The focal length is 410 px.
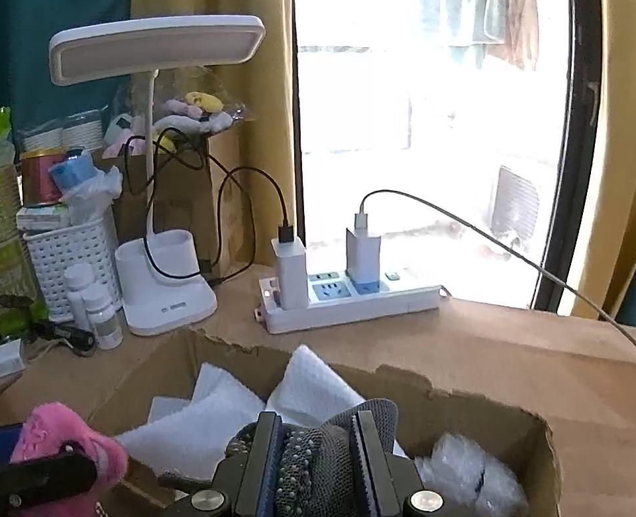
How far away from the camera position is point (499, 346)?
366 millimetres

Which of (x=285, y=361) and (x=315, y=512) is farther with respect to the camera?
(x=285, y=361)

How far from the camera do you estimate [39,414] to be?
0.140 m

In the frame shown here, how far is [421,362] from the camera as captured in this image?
13.84 inches

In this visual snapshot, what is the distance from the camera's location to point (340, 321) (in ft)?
1.336

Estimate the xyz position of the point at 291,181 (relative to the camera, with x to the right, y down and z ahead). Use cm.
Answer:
(-3.8, -11.1, 58.3)

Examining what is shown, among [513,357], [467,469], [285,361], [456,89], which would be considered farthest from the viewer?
[456,89]

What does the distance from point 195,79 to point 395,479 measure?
521 mm

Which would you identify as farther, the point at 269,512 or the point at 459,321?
the point at 459,321

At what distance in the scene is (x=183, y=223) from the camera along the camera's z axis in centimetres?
46.9

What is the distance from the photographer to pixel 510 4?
1205mm

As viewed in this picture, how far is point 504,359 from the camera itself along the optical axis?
34.6 centimetres

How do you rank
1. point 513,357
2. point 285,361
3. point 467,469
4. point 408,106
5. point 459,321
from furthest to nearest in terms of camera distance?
point 408,106
point 459,321
point 513,357
point 285,361
point 467,469

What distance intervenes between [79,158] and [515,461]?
46.7 cm

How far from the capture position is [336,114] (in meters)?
2.005

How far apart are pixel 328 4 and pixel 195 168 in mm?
1625

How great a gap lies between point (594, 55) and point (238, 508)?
1.223 meters

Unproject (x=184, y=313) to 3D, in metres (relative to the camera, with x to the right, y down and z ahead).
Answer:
(-0.141, 0.055, 0.411)

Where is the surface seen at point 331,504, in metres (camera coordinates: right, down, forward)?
(0.004, 0.066, 0.096)

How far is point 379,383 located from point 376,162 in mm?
1937

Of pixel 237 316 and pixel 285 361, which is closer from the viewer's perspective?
pixel 285 361

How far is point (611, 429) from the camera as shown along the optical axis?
25.1 centimetres

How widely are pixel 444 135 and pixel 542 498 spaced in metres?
1.795
